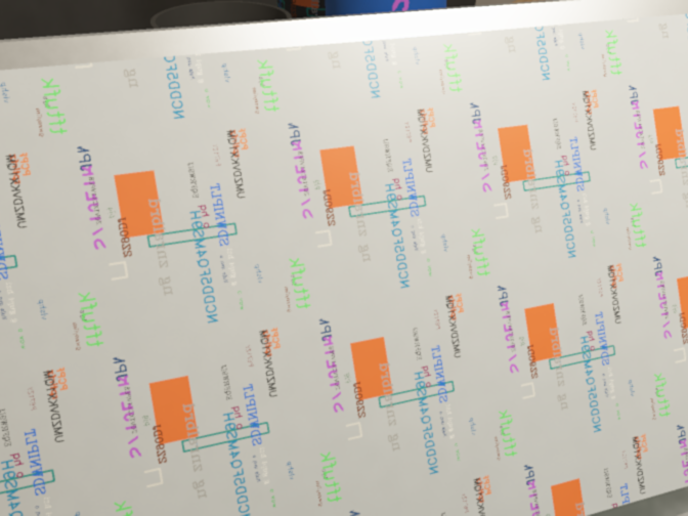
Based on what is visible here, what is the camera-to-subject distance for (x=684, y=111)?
0.276 m

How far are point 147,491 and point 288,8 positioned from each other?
39.9cm

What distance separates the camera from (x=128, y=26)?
0.860 m

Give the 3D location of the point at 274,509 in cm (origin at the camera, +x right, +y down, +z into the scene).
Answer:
(-2.2, 7.9, 24.0)

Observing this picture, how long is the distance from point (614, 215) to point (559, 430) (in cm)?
7.9

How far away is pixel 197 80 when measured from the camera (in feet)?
0.770

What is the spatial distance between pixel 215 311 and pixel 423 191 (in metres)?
0.078

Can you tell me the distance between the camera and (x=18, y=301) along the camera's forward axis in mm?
223

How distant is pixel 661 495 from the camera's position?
0.898 ft

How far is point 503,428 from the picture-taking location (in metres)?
0.258

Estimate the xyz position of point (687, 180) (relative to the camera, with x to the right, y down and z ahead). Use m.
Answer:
(0.127, -0.029, 0.276)

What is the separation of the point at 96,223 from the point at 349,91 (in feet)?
0.290

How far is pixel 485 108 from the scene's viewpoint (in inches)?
10.13

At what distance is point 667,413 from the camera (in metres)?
0.274

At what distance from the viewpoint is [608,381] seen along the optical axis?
0.268 meters

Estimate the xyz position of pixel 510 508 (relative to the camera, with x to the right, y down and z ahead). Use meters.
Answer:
(0.057, 0.086, 0.259)
